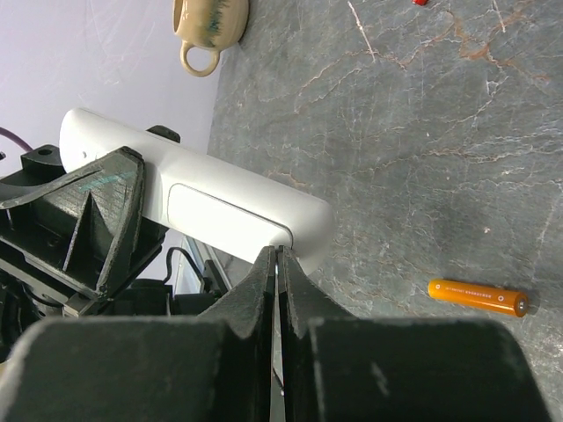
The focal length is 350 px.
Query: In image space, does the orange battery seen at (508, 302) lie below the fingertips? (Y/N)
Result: Y
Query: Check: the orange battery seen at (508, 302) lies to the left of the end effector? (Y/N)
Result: N
